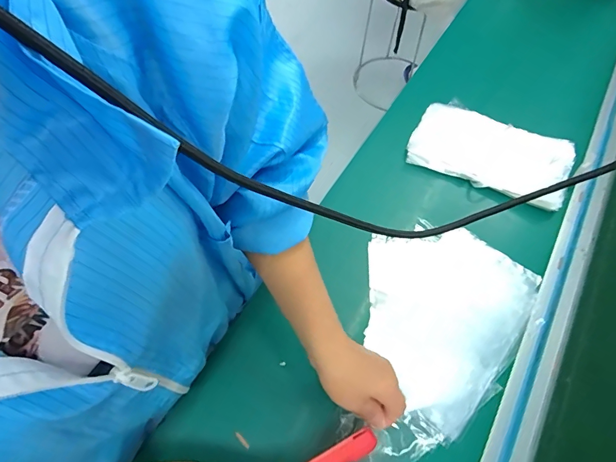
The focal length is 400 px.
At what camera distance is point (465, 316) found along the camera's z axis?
48.1 centimetres

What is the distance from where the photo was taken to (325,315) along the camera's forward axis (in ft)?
1.20

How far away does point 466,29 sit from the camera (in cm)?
105.0

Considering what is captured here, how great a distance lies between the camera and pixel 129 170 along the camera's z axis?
157 millimetres

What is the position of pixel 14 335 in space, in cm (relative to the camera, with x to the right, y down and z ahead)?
(-13.1, 4.7, 17.9)

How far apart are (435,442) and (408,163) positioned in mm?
371

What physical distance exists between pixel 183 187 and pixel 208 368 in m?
0.31

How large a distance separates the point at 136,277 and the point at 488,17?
43.97 inches

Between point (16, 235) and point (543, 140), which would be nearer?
point (16, 235)

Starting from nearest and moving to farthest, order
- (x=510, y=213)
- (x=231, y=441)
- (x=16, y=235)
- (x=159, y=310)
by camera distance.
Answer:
(x=16, y=235), (x=159, y=310), (x=231, y=441), (x=510, y=213)

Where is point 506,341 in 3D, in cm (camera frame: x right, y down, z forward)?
(23.5, 13.1, 47.1)

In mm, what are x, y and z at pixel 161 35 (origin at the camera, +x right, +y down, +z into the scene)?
(-61, -82, 167)

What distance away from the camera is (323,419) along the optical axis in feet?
1.39

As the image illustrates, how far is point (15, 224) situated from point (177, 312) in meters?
0.13

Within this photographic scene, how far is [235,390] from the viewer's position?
44.9 cm

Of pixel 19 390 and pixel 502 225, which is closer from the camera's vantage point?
pixel 19 390

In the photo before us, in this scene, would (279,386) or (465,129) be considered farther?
(465,129)

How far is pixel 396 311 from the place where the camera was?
482 mm

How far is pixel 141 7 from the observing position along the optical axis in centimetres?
15.9

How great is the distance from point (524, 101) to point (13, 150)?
49.40 inches

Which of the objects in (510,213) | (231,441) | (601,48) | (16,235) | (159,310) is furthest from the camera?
(601,48)

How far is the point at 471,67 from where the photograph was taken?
3.683ft

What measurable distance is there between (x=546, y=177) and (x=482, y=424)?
35.8 cm
